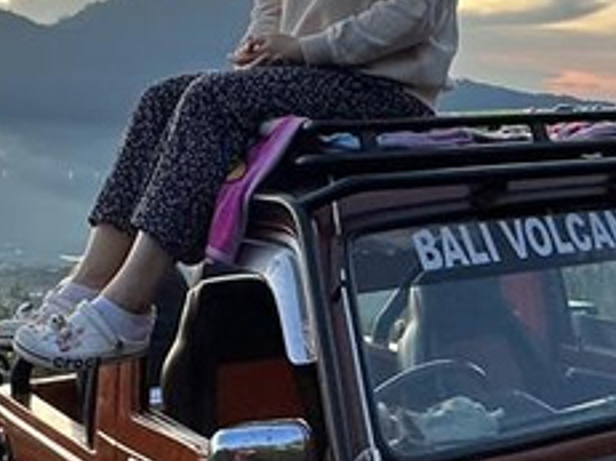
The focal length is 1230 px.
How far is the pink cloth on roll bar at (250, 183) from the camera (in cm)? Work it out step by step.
Opposite edges: (287, 116), (207, 263)
True size ≈ 39.6 cm
Size in the image = √((287 - 207)² + (263 - 116)²) = 167 px
Distance from the camera = focal length · true size / size in the image = 1230 · 39.6 / 167 = 291.7 cm
